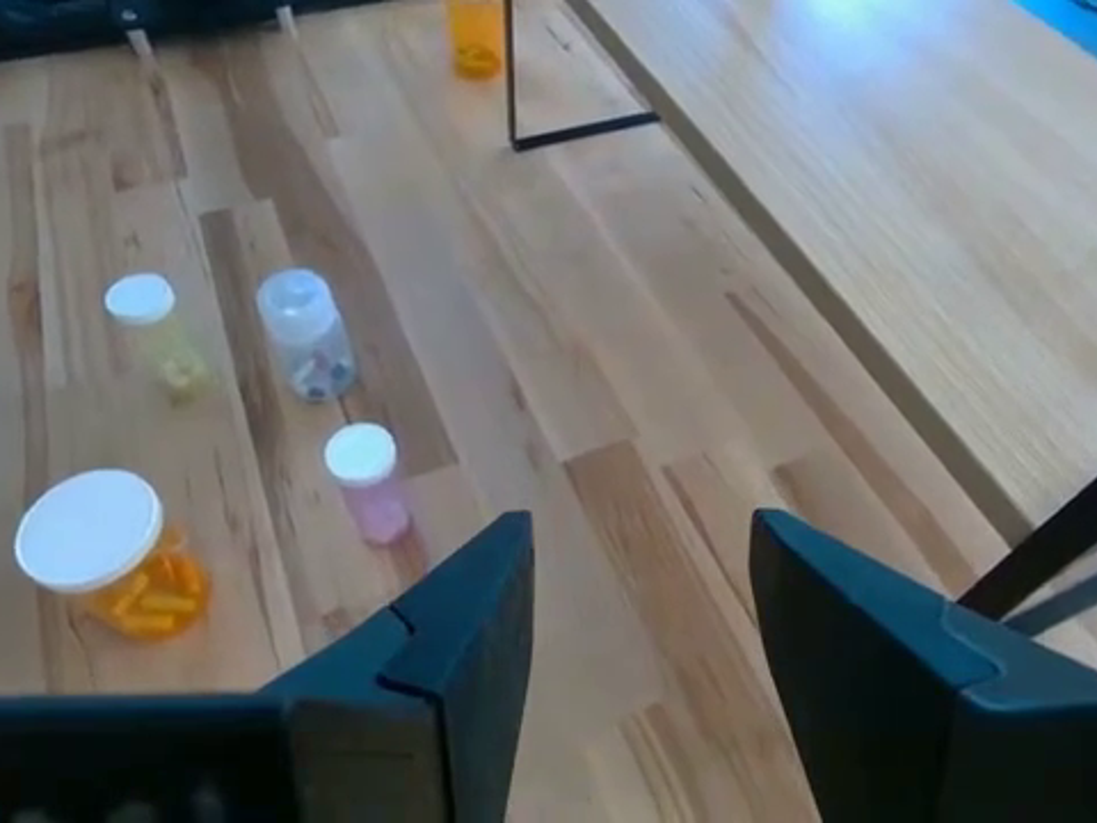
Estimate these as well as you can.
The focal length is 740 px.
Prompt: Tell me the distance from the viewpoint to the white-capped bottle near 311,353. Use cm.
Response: I'd say 34.3 cm.

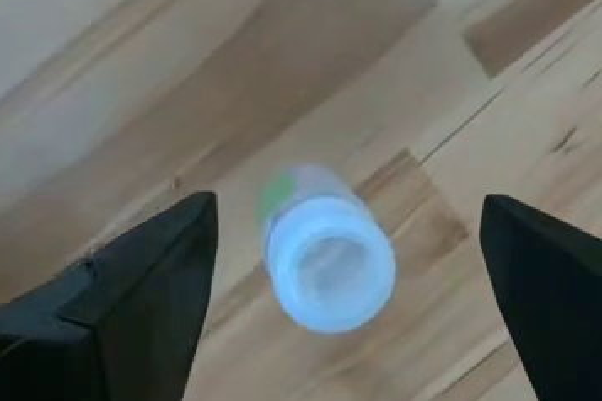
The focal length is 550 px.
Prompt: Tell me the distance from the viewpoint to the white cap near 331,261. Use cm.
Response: I'd say 14.4 cm.

